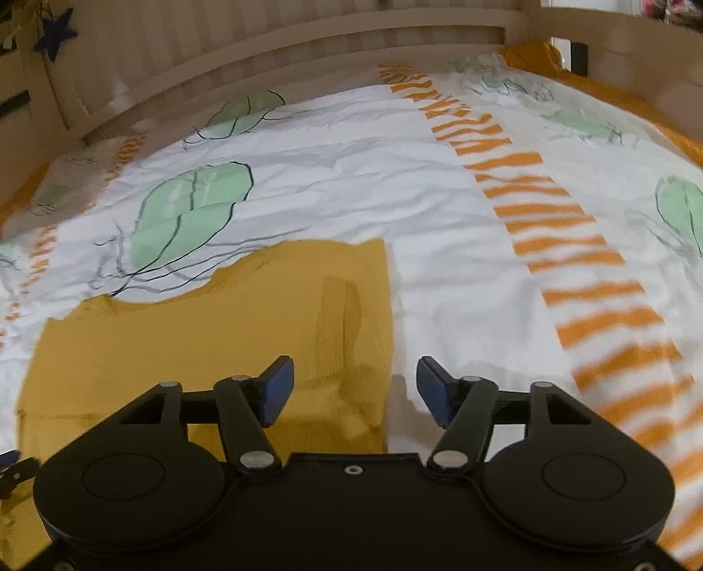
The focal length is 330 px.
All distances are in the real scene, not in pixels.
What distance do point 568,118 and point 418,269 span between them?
1.331 ft

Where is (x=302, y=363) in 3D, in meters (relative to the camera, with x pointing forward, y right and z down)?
(0.188, -0.031, 0.044)

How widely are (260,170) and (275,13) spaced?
31.86 inches

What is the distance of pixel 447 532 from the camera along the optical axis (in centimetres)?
3.9

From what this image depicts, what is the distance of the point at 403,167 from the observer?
0.35 m

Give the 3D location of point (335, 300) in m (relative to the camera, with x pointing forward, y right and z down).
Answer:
(0.217, -0.014, 0.008)

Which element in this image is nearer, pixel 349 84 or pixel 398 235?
pixel 398 235

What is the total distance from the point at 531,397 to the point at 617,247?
22.4 cm

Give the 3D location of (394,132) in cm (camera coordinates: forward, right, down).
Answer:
(41.7, 5.3, -21.6)

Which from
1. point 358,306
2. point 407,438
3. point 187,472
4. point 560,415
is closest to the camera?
point 187,472

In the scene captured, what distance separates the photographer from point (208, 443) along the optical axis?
0.15 meters

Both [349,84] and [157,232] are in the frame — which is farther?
[349,84]

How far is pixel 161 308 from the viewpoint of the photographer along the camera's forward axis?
257 mm

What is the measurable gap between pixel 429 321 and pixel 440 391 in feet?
0.34

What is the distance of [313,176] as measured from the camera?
1.235 feet

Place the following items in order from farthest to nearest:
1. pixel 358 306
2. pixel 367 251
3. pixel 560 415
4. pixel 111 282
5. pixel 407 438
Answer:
pixel 111 282, pixel 367 251, pixel 358 306, pixel 407 438, pixel 560 415

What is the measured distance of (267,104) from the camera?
72.2cm

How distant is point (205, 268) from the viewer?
0.30m

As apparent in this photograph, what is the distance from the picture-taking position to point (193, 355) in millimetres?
211

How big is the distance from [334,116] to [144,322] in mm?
442

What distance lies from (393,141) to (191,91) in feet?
3.10

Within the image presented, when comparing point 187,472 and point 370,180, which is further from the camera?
point 370,180

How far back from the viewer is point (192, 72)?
0.82 m
